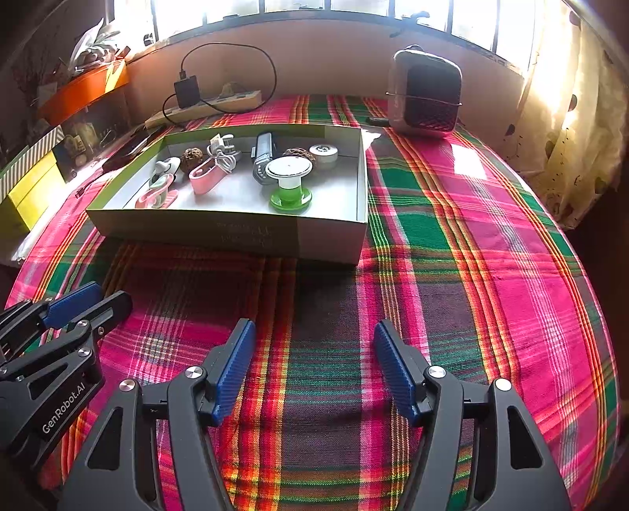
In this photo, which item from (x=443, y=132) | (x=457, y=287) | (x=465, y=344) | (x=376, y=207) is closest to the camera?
(x=465, y=344)

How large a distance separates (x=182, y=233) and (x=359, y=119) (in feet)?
1.064

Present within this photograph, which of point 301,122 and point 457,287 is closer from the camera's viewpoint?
point 457,287

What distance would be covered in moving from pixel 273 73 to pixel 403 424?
611 mm

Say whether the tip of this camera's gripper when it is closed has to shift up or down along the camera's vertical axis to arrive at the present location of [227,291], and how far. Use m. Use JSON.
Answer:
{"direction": "up", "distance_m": 0.020}

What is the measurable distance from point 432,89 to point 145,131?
1.708ft

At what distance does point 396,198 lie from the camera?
19.6 centimetres

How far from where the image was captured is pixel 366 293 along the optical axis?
0.455 ft

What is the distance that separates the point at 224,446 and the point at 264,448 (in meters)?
0.020

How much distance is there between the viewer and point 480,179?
233 mm

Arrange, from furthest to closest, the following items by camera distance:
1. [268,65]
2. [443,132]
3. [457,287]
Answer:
[268,65]
[443,132]
[457,287]

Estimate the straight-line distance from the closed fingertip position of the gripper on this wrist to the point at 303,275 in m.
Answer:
0.035

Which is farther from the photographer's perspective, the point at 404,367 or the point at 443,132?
the point at 443,132

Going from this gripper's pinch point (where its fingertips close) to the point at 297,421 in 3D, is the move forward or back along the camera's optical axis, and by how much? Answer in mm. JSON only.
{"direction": "back", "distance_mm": 34}

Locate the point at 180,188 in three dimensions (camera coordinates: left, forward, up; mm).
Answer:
(132, 207, 75)

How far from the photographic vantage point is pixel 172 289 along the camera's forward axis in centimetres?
14.0

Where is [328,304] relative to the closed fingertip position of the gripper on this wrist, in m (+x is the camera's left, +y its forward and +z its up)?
(-0.008, 0.006, 0.014)

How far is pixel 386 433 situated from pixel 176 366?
0.114 m

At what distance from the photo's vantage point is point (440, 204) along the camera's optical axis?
191mm

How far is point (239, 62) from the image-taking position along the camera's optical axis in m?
0.385

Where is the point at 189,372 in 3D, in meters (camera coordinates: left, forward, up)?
(0.043, 0.071, -0.038)

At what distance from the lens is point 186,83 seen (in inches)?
13.10

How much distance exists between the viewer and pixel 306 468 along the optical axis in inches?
3.15

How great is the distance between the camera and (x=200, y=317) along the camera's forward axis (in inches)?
5.05

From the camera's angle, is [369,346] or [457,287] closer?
[369,346]

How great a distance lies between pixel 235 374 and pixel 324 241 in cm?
8.6

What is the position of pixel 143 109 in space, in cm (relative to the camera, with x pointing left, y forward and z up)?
(45.7, 43.2, 41.8)
